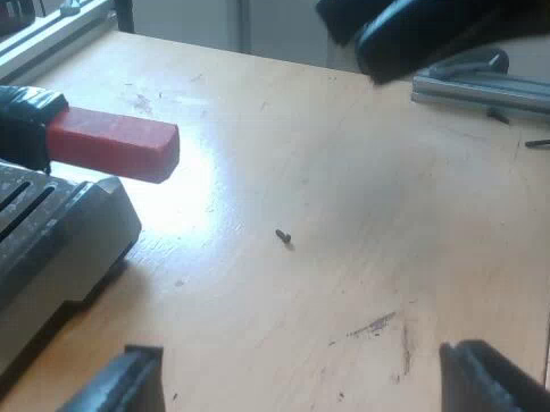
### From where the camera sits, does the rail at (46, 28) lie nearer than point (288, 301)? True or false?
false

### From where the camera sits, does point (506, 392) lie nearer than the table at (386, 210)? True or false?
true

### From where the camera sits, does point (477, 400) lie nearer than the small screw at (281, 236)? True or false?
true

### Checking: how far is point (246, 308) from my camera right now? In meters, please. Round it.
about 0.40 m

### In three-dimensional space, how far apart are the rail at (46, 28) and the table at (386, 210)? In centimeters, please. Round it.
about 39 cm

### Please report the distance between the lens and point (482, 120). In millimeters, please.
about 583 mm

